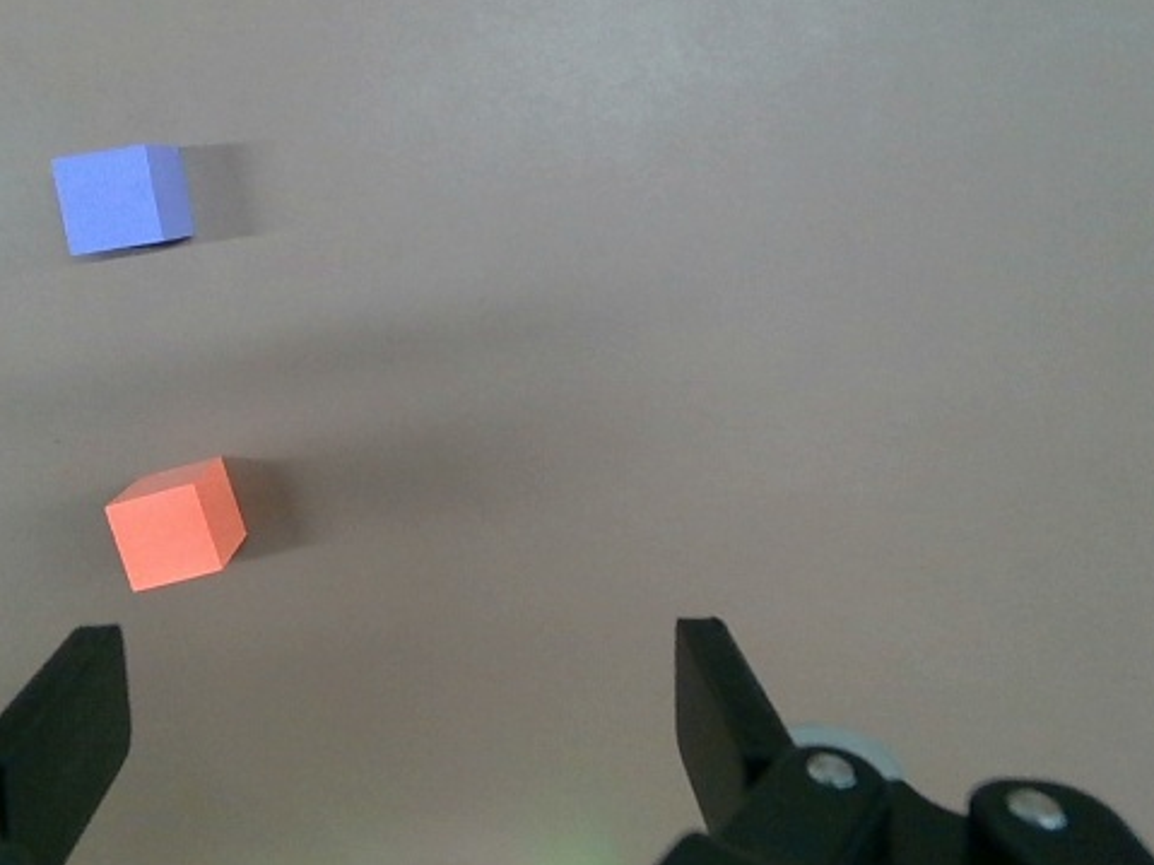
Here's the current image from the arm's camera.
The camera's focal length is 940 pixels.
Query: Ignore everything else; how wide is the blue block at (x=124, y=196)?
Result: It measures about 7.8 cm.
